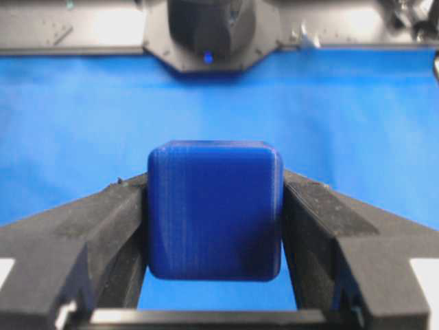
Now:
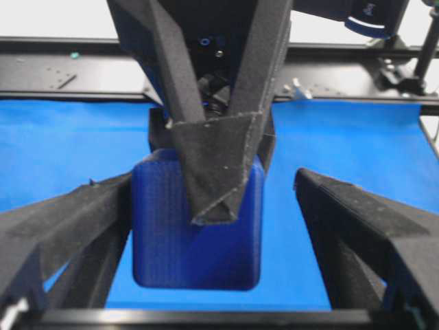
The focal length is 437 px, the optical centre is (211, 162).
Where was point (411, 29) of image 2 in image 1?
out of view
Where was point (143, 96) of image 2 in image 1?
[142, 50]
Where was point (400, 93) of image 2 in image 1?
[414, 38]
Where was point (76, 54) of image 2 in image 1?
[71, 4]
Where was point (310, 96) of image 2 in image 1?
[318, 44]
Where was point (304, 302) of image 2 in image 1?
hidden
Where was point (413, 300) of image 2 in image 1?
on the gripper
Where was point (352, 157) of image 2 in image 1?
[362, 110]
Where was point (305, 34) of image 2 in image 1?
out of view
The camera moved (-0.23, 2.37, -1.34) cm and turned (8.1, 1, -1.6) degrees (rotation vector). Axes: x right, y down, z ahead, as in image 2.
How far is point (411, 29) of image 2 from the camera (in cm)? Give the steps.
In image 1: out of view, so can't triangulate
Depth by eye: about 84.0 cm
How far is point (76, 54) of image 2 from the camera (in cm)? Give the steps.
In image 1: (71, 4)
Lens distortion: small
With the camera's turn undone = (71, 4) rotated by (-8.1, -1, 1.6) degrees = (72, 66)
Parallax in y = 66 - 54 = 12 px
Pixels from centre = 66 - 162 = -96 px
Depth = (focal length * move down - pixels from centre * move ahead) / parallax = (437 * 2.37 - (-96) * (-1.34)) / 12 = (1035.69 - 128.64) / 12 = 907.05 / 12 = 75.6 cm
